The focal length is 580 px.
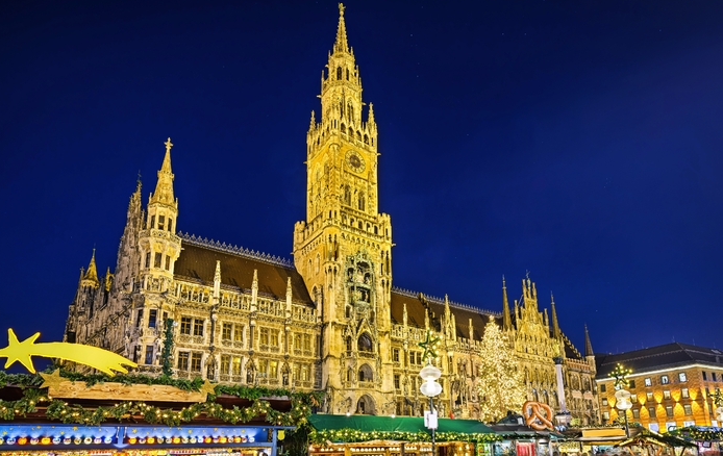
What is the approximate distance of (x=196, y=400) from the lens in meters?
24.8

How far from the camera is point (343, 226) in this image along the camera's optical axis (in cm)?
6887

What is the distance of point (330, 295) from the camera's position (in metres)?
64.4

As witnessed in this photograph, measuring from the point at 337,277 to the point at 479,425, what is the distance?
27501 mm

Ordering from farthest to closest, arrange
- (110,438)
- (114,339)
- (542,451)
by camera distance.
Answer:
1. (114,339)
2. (542,451)
3. (110,438)

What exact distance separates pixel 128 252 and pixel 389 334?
99.6 feet

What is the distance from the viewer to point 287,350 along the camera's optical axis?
60.2 meters

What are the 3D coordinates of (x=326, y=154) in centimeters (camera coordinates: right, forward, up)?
(-448, 7468, 943)

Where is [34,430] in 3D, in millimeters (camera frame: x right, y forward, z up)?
(-12705, 22674, -7883)

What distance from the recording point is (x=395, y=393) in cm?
6802

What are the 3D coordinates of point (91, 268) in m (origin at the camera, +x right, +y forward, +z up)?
(-31.76, 68.35, -4.71)

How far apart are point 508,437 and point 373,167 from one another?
42987 mm

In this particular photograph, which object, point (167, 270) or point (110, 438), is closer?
point (110, 438)

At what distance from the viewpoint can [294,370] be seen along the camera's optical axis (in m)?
60.5

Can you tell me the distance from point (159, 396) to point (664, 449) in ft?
162

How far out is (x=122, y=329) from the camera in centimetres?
5437

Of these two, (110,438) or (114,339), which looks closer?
(110,438)

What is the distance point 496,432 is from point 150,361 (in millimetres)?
29447

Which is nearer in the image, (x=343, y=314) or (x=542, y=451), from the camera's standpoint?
(x=542, y=451)

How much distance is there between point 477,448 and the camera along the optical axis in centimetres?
4072

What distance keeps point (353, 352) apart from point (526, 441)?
73.0 ft

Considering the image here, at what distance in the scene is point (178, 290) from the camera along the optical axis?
55169 millimetres

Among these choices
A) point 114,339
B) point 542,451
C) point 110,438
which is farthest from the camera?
point 114,339
